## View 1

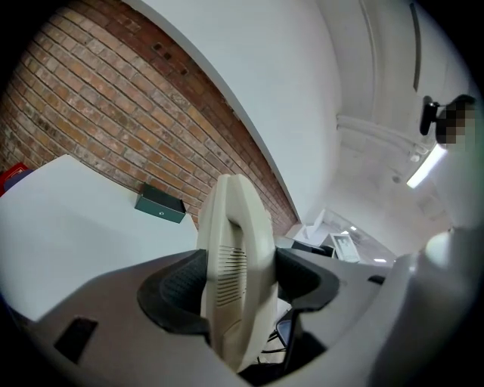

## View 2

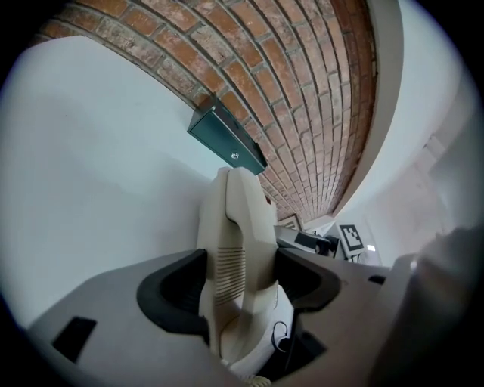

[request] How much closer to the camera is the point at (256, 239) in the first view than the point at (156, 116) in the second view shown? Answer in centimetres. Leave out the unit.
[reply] 8.2
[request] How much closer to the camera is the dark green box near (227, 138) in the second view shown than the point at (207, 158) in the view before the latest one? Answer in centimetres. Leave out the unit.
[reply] 41.0
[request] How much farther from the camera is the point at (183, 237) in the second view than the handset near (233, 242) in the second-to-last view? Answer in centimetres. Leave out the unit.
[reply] 4.5
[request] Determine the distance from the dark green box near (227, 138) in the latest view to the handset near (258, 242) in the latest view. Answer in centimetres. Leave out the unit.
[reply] 23.5
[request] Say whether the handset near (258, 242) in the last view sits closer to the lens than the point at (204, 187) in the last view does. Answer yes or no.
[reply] Yes
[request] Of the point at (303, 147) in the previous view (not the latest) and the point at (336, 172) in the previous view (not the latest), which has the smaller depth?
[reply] point at (303, 147) in the previous view (not the latest)
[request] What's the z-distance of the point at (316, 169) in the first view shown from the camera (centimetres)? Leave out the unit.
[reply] 144.5
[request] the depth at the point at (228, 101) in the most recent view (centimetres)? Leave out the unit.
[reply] 28.3
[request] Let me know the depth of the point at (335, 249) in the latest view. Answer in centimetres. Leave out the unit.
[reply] 14.8
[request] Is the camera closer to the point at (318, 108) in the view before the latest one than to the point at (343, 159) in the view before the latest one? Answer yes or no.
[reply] Yes
